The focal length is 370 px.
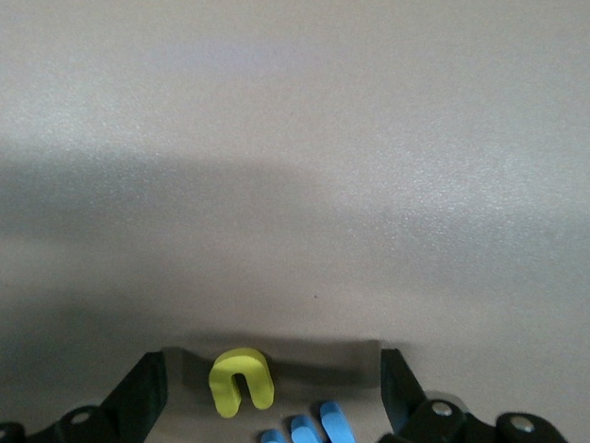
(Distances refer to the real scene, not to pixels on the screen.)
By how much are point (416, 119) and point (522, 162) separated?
0.153ft

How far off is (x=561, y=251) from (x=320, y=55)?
0.415 feet

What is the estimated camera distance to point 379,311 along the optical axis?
0.150 metres

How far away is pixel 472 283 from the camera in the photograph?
0.490 feet

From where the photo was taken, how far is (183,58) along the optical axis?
0.468ft

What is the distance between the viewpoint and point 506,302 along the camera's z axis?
0.150m

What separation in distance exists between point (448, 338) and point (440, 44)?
0.390ft

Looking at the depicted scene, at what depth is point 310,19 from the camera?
0.464ft

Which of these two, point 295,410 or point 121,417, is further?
point 295,410

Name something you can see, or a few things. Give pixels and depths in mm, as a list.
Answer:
- yellow letter [241, 361]: 144 mm

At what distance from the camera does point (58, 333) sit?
0.152 metres

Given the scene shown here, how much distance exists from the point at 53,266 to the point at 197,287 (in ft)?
0.197

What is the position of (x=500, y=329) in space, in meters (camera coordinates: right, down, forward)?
(0.086, 0.045, 0.151)

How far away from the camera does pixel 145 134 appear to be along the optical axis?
0.476 ft

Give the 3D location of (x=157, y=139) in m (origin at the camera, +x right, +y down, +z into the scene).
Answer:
(-0.055, -0.033, 0.145)

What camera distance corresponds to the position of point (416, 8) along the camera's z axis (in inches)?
5.55
